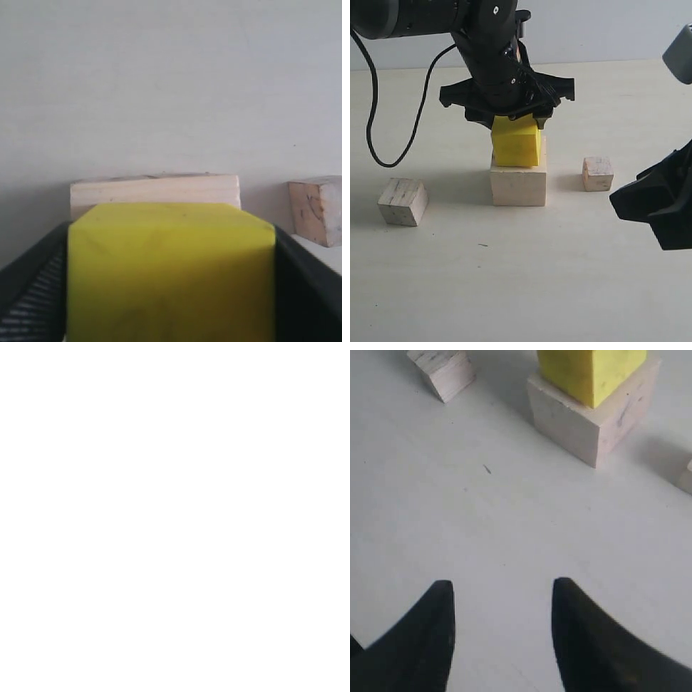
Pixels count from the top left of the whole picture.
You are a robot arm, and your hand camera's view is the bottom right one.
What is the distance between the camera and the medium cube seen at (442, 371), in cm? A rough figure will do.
38 cm
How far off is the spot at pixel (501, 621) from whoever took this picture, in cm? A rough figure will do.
33 cm
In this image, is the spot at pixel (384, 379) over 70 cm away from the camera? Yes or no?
No
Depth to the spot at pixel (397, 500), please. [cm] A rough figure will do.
39 cm
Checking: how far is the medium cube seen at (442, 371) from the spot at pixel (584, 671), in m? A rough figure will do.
0.37 m
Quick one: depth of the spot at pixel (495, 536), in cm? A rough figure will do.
35 cm
